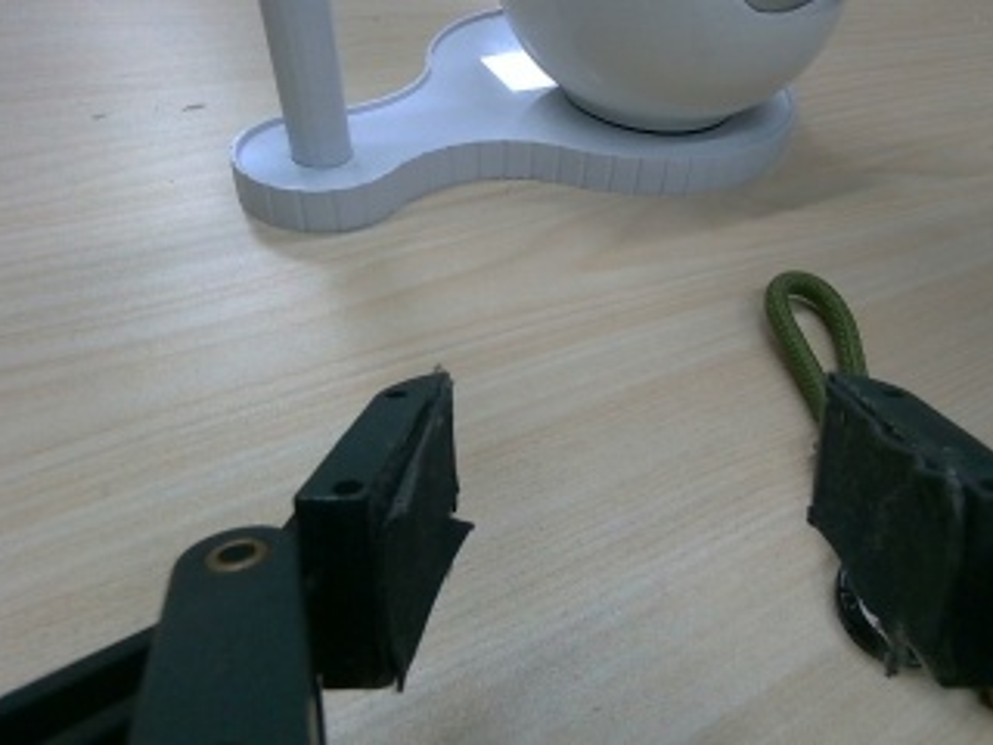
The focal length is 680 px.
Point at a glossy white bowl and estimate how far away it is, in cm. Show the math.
Pixel: (662, 66)
Endpoints: (538, 65), (808, 65)
Size in pixels = 808 - 538 = 270 px
True size: about 9.8 cm
Depth = focal length * true size / size in pixels = 680 * 9.8 / 270 = 24.7 cm
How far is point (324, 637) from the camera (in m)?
0.07
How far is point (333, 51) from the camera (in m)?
0.20
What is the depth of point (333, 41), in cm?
20.3
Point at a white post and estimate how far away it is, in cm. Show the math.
Pixel: (324, 122)
Endpoints: (276, 87), (341, 76)
Size in pixels = sqrt((341 - 276)^2 + (87 - 76)^2) = 66 px
True size: about 2.0 cm
Depth = focal length * true size / size in pixels = 680 * 2.0 / 66 = 20.6 cm
